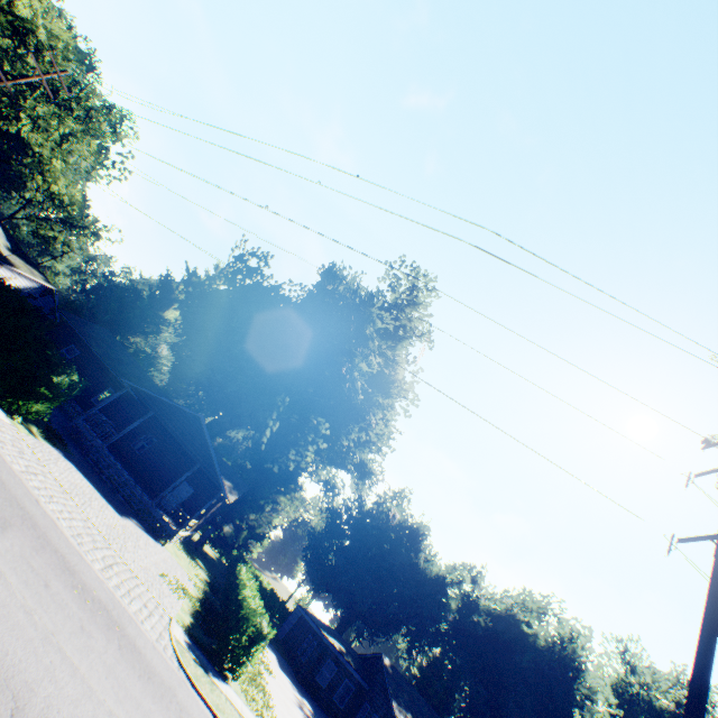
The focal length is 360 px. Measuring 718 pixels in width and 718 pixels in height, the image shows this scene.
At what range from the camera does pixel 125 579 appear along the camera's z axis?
12453mm

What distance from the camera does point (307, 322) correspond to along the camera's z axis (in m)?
31.1

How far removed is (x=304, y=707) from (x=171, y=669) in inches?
708

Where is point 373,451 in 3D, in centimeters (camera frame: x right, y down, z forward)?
(171, 1129, 4378)

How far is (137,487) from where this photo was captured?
23.1m

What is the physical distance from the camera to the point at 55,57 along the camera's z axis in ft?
152

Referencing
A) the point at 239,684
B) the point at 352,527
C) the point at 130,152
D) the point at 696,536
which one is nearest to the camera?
the point at 696,536

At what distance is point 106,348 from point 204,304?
9583mm

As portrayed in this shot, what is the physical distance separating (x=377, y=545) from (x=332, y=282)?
37.5 meters

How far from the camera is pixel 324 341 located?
32406 mm

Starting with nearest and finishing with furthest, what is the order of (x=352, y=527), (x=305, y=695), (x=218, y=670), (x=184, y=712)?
(x=184, y=712) → (x=218, y=670) → (x=305, y=695) → (x=352, y=527)

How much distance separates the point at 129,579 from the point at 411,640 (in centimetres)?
4998

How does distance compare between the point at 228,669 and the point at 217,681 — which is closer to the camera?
the point at 217,681

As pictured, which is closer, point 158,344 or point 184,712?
point 184,712

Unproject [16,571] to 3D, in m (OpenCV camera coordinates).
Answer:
(-7.27, 4.51, 7.62)

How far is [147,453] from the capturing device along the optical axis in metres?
28.5

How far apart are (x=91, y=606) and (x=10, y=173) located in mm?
96567

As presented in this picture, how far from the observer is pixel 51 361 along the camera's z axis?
16141mm

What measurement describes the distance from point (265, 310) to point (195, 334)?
7.13m

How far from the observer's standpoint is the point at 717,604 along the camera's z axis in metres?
5.32

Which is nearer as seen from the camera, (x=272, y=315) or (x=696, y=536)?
(x=696, y=536)

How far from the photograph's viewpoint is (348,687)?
1228 inches

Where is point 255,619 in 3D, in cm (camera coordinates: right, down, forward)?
(-428, 1076, 1481)
